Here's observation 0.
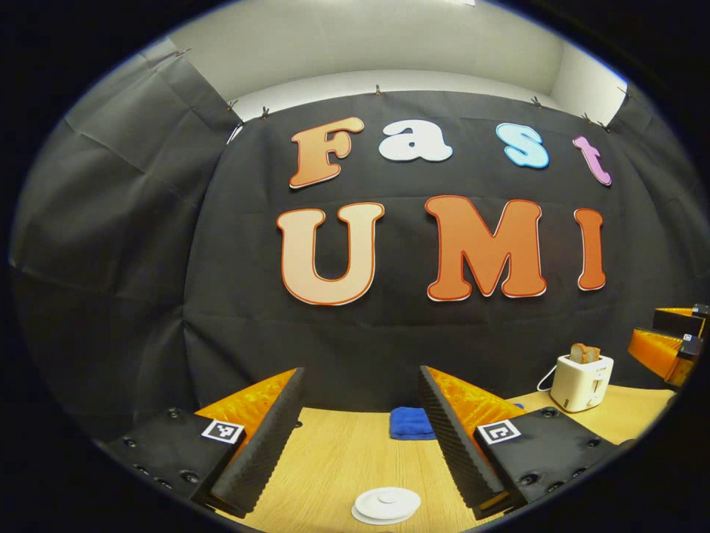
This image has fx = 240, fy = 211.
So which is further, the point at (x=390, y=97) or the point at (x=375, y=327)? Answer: The point at (x=390, y=97)
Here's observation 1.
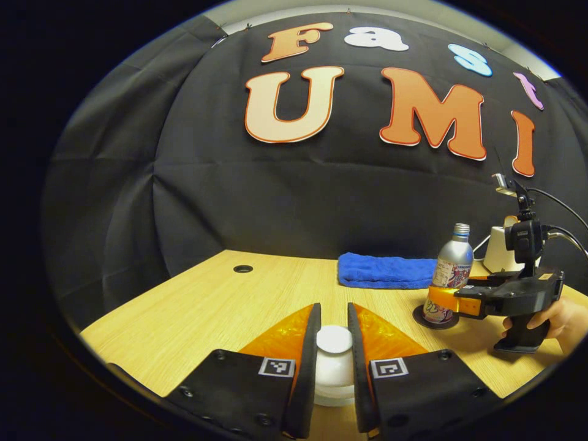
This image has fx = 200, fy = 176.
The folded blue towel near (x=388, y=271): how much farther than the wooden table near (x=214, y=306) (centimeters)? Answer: 12.2cm
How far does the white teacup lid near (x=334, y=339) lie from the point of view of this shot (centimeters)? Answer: 9.4cm
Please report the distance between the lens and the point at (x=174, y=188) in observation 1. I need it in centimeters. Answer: 60.4cm
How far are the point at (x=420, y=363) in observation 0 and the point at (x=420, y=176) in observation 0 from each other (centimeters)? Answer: 62.3cm
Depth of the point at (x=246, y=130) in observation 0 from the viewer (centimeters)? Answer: 85.4cm
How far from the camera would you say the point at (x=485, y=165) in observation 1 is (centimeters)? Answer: 36.6cm
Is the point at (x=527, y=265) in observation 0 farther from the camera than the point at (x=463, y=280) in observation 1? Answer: Yes
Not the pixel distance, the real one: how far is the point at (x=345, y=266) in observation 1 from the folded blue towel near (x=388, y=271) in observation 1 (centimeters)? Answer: 11.9cm
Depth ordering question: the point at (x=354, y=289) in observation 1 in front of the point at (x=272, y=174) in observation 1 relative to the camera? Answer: Yes
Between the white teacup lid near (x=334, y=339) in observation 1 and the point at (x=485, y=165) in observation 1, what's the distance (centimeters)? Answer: 68.6cm
